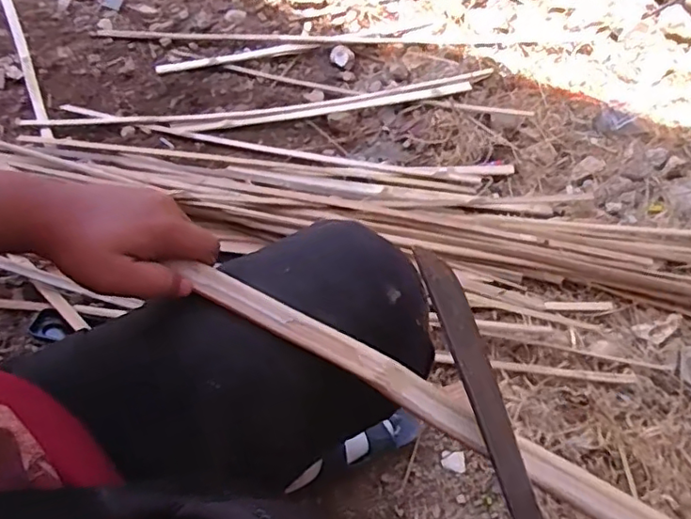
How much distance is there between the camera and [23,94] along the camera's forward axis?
3.823ft

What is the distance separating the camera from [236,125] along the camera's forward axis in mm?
1126

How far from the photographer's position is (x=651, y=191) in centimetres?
102.4

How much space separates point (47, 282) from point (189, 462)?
596 millimetres

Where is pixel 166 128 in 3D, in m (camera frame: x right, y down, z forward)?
(-0.335, -0.246, 1.106)

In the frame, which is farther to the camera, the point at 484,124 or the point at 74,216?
the point at 484,124

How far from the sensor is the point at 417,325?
1.538 feet

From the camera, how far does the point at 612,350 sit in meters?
0.87

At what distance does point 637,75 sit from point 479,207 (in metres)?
0.46

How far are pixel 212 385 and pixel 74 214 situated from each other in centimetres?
15.7

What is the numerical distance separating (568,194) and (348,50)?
20.62 inches

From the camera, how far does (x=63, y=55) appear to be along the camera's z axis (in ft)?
3.97

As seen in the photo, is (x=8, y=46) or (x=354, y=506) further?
(x=8, y=46)

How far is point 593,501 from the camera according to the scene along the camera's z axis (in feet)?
1.24

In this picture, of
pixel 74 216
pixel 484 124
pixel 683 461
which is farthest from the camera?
pixel 484 124

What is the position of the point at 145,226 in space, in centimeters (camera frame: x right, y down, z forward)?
(-14.5, -2.4, 42.8)

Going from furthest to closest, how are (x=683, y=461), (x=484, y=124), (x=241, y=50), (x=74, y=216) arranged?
(x=241, y=50) > (x=484, y=124) > (x=683, y=461) > (x=74, y=216)

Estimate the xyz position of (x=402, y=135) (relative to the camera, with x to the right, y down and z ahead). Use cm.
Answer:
(10.8, -23.3, 111.1)

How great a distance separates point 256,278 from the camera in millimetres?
463

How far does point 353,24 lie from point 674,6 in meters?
0.65

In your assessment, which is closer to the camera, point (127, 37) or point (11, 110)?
point (11, 110)

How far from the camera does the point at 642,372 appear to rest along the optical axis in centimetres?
83.3

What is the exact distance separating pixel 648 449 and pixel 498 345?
9.19 inches
